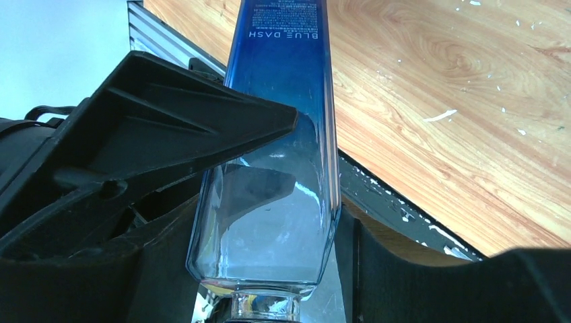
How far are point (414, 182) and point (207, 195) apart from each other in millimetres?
305

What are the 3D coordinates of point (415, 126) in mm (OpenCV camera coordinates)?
(151, -38, 328)

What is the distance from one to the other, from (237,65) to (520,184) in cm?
30.2

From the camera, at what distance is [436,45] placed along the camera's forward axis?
28.3cm

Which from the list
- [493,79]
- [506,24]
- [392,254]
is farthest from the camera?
[493,79]

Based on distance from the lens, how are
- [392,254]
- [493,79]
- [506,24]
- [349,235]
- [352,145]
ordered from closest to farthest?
[392,254] < [349,235] < [506,24] < [493,79] < [352,145]

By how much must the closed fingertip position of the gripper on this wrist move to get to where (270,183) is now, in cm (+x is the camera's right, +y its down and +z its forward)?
(0.1, -1.0, -2.7)

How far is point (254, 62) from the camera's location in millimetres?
152

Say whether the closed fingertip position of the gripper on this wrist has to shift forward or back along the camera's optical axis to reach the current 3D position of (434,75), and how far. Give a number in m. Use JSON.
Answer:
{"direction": "forward", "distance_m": 0.146}

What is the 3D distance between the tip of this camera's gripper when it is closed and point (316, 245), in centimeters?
4.4

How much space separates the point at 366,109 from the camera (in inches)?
14.04

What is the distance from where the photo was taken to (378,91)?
1.110 ft

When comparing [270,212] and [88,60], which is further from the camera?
[88,60]

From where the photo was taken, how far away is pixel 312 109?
0.456ft

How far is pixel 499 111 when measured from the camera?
27.3cm

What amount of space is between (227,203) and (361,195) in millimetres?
327

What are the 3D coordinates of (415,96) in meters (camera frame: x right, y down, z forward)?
(0.145, -0.069, 0.314)

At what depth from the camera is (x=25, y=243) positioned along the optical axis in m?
0.087

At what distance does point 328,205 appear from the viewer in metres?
0.119

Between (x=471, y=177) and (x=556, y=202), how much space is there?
0.235 ft

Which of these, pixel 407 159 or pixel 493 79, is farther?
pixel 407 159

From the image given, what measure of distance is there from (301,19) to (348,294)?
14.6 cm

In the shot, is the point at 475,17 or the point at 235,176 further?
the point at 475,17

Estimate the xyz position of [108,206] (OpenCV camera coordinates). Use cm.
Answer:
(-6.4, 1.7, 10.5)

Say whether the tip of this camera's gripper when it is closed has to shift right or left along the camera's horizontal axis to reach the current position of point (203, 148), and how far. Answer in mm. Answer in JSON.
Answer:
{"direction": "left", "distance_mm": 27}

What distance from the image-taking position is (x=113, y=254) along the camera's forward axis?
0.227 ft

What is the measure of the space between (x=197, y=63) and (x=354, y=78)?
11.70 inches
